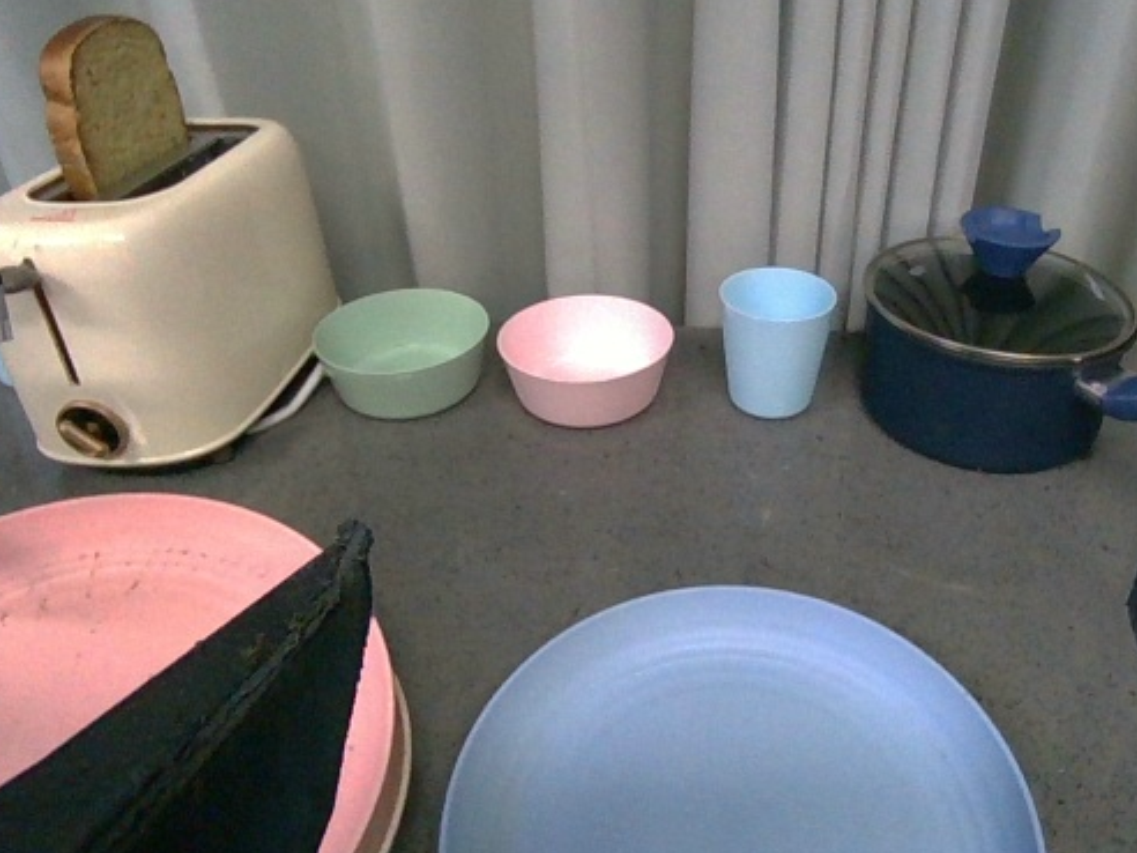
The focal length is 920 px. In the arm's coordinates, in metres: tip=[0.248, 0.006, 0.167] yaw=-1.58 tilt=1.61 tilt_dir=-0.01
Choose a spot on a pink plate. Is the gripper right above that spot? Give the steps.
Pink plate: at (75, 597)
Going straight down, the gripper lands: below the image
Offset right in the image ~ -0.293 m
Offset up in the image ~ 0.245 m
Image right, in the arm's axes = (cos(yaw), sin(yaw)) = (cos(-1.58), sin(-1.58)) = (-0.009, -1.000)
Image up, in the arm's axes = (-sin(yaw), cos(yaw)) = (1.000, -0.009)
Move = offset right * image right + offset up * image up = -0.293 * (-0.009, -1.000) + 0.245 * (1.000, -0.009) = (0.248, 0.291) m
New position = tip + move = (0.248, 0.006) + (0.248, 0.291) = (0.496, 0.297) m
Distance to move = sqrt(0.248**2 + 0.291**2) = 0.382 m
Lined up (within 0.02 m)? 0.382 >= 0.02, so no
